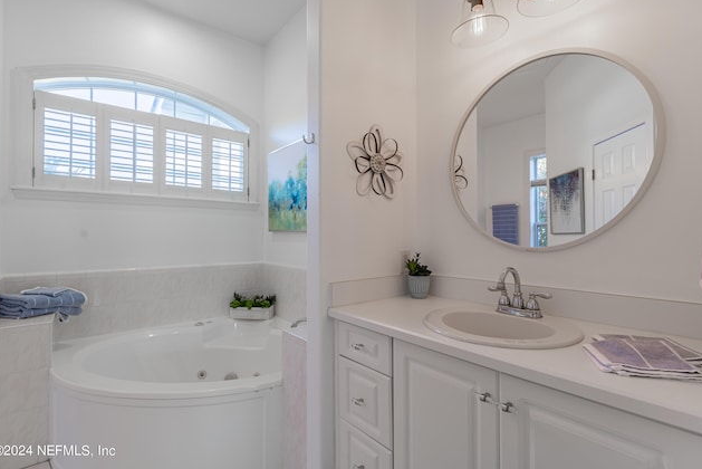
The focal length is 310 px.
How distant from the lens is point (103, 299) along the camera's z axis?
7.57ft

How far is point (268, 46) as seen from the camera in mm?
3061

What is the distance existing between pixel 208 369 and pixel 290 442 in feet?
3.75

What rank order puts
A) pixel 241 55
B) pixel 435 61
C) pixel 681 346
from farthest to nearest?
pixel 241 55 → pixel 435 61 → pixel 681 346

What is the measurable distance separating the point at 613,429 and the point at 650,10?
1.33 metres

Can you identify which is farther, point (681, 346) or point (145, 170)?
point (145, 170)

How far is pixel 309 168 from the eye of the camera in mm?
1428

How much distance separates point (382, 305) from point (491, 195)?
2.41 feet

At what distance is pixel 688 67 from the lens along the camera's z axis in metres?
1.00

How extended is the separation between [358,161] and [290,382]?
1.22 metres

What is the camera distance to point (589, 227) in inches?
46.6

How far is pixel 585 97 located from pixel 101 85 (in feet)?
10.4

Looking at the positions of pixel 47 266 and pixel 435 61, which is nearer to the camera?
pixel 435 61

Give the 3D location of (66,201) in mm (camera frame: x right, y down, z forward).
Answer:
(-2046, -236, 2209)

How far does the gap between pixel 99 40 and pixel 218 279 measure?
81.3 inches

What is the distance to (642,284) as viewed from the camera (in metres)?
1.07

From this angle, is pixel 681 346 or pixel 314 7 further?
pixel 314 7

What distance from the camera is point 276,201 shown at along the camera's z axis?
9.19ft

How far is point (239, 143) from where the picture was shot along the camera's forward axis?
9.84ft

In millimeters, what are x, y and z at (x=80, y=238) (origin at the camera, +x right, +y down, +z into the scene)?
(-1986, 30, 2260)

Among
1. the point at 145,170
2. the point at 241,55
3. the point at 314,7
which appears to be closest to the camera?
the point at 314,7

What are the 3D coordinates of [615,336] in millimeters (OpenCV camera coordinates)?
(820, 317, 963)

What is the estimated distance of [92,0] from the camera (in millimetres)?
2309
